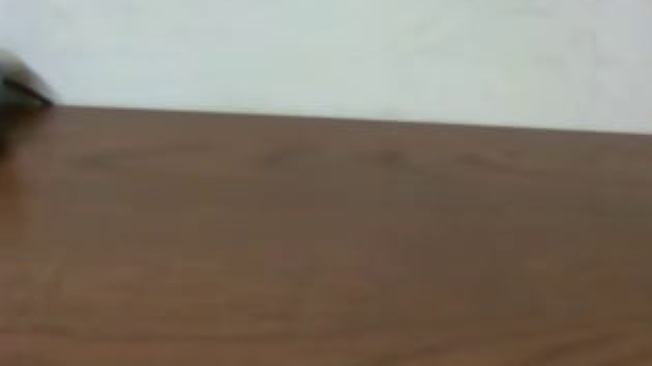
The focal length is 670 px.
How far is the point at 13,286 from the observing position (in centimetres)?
37.5

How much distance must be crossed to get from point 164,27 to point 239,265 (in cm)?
24.8

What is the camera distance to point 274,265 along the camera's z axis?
15.64 inches

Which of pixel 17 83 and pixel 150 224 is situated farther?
pixel 17 83

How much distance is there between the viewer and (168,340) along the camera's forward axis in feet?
1.107

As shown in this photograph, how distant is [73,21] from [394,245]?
32.3cm

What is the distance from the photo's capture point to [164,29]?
559 mm

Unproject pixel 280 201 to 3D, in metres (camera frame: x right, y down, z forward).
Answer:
(-0.029, 0.013, 0.461)

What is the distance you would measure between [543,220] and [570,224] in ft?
0.060

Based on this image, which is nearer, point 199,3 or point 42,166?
point 42,166

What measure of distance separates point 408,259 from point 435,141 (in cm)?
17.7

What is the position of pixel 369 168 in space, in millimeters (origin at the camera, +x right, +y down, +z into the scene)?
(34, -10, 509)

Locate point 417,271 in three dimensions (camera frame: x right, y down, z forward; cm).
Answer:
(5.5, 5.3, 39.3)

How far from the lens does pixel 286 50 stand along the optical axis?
56.5 cm

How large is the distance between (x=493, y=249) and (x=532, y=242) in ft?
0.094

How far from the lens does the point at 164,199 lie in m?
0.460

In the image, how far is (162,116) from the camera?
0.578 meters

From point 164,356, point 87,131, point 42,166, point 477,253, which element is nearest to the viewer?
point 164,356

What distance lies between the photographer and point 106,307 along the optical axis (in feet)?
1.182

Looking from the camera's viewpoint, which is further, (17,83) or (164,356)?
(17,83)

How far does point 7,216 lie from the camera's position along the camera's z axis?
437mm

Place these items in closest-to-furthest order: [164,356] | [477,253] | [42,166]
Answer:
[164,356], [477,253], [42,166]
